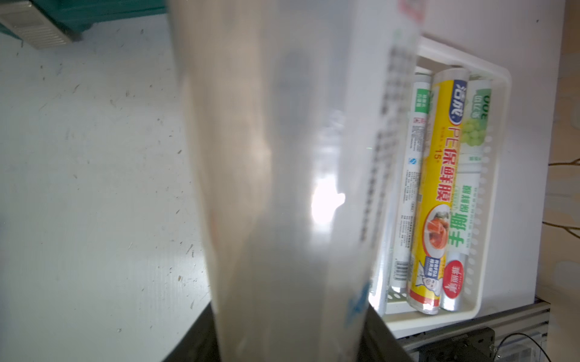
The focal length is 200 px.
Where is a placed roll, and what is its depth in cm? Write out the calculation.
Location: (450, 80)
Edge pixels: (420, 311), (451, 68)
Size in pixels = √((451 - 420)² + (311 - 68)²) = 245 px
Real size ≈ 31.0 cm
Depth = focal length × real size / size in pixels = 200 × 31.0 / 245 = 25.3 cm
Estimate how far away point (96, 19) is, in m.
0.199
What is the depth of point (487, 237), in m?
0.302
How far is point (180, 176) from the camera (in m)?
0.251
